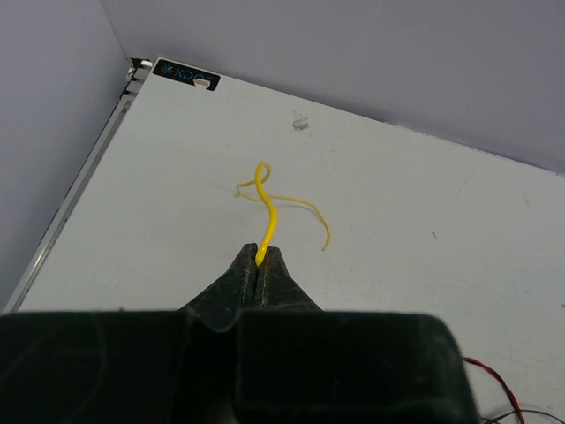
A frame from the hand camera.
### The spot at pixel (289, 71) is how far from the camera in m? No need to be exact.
0.55 m

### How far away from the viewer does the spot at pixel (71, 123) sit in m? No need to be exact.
0.51 m

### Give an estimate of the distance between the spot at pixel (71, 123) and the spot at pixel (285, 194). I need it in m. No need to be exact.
0.34 m

